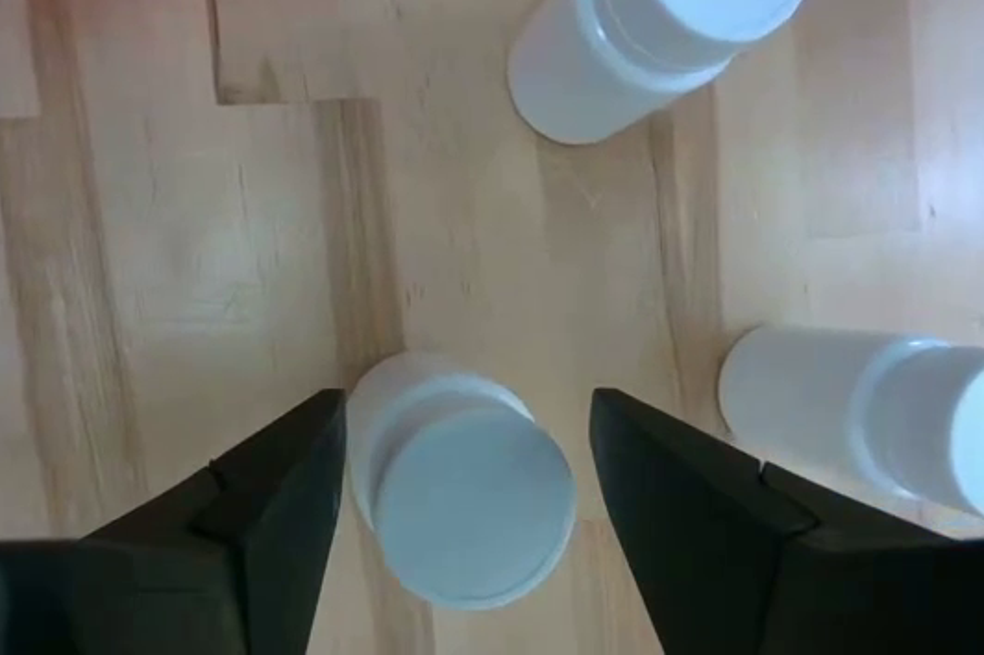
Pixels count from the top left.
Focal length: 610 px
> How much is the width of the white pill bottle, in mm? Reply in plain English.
Measured across, the white pill bottle comes to 33 mm.
